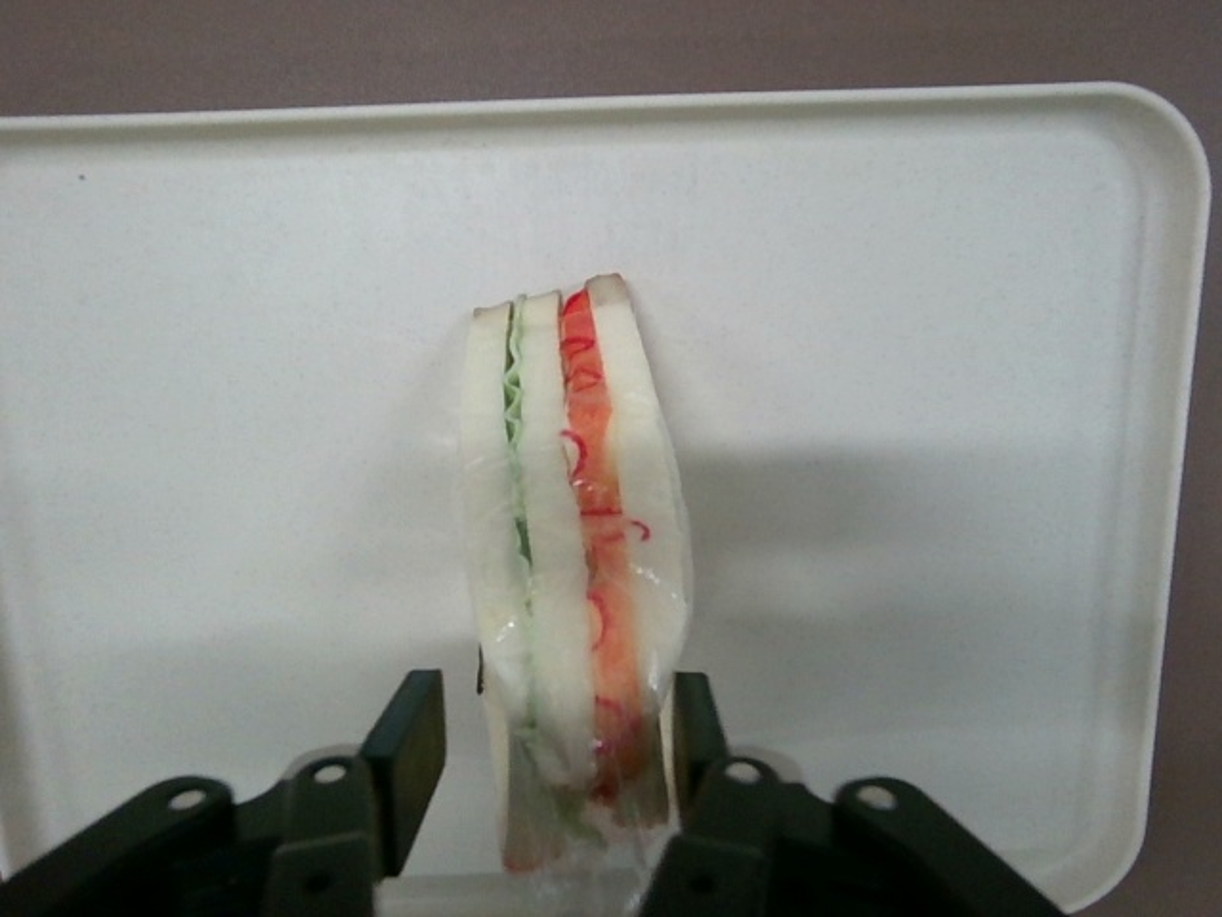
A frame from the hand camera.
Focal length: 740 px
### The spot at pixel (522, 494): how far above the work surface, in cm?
7.1

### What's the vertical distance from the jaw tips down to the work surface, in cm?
7.6

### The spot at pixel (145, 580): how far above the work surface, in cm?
0.0

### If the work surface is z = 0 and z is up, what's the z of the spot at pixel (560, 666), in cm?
8.9

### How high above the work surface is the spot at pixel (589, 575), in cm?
8.1

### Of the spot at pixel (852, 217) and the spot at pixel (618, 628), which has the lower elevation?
spot at pixel (852, 217)

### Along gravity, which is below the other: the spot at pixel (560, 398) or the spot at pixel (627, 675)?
spot at pixel (560, 398)

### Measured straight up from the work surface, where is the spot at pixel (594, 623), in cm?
8.5

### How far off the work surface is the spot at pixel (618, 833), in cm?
9.2

